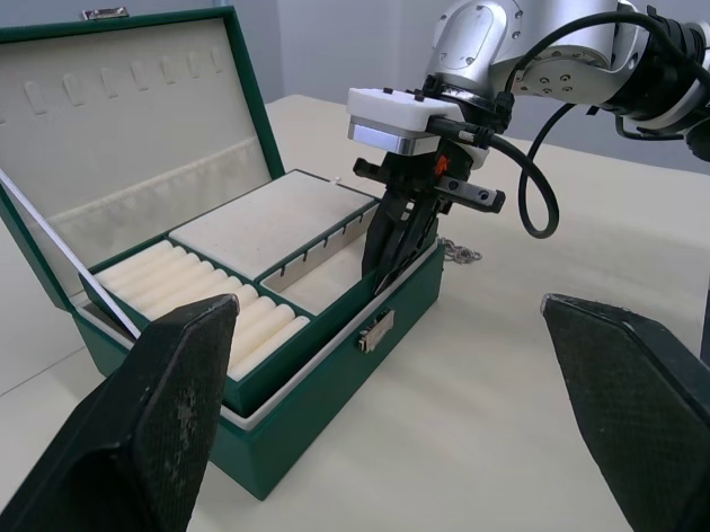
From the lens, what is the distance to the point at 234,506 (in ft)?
0.81

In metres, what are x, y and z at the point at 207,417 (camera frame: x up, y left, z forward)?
(-0.028, 0.027, 0.080)

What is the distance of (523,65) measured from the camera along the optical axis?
0.26 metres

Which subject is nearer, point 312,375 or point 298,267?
point 312,375

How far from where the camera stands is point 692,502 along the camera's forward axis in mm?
61

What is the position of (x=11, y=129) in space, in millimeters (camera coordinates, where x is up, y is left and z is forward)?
(84, 210, 267)

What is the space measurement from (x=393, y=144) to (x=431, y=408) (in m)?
0.18

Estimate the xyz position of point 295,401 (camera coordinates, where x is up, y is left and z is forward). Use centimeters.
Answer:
(-7.3, 3.2, 23.7)

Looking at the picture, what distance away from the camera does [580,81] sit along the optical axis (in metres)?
0.27

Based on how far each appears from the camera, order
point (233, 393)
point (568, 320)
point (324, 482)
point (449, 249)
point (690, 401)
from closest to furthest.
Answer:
point (690, 401) → point (568, 320) → point (233, 393) → point (324, 482) → point (449, 249)

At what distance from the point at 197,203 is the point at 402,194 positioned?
0.19 meters

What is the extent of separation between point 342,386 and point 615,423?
21.5cm

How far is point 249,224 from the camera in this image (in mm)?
334

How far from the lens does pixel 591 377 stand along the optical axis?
82mm

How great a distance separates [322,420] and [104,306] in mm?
157

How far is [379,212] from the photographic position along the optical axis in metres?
0.30

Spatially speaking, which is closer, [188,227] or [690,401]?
[690,401]

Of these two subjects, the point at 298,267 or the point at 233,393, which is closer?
the point at 233,393

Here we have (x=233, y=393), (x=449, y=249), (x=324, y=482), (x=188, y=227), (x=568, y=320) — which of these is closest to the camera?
(x=568, y=320)

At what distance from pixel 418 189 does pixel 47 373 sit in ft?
0.97

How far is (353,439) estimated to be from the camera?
28.7 cm

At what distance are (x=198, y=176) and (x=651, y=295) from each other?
0.41 meters

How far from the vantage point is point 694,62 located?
10.45 inches
